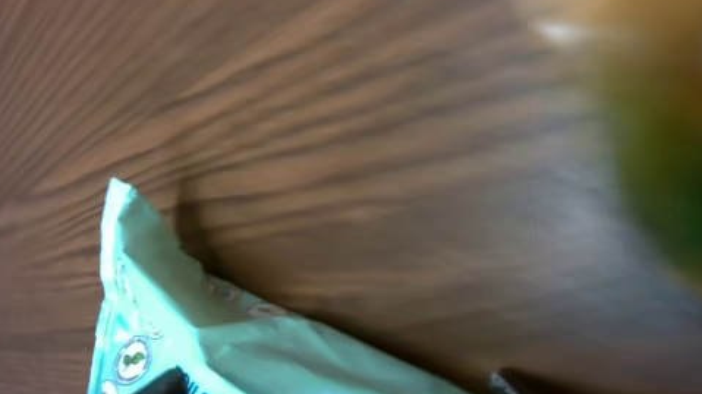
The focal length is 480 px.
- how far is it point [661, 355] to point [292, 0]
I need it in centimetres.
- ~11.2 centimetres
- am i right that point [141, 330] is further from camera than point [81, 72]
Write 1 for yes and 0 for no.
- 0
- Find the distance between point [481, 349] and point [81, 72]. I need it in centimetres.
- ~18.7 centimetres
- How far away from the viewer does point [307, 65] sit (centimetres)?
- ~12.3 centimetres
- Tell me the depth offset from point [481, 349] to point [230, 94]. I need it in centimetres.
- ~4.3 centimetres
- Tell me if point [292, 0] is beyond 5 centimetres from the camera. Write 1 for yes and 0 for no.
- 1
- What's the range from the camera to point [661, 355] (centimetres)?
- ~7.9 centimetres
